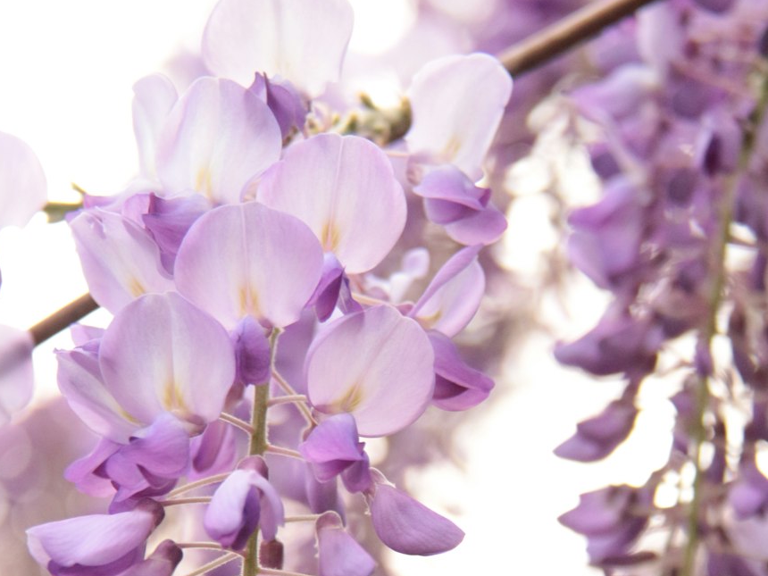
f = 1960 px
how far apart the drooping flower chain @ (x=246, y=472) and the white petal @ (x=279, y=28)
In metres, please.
0.086 m

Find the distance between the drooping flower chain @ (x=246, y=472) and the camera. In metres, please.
0.265 m

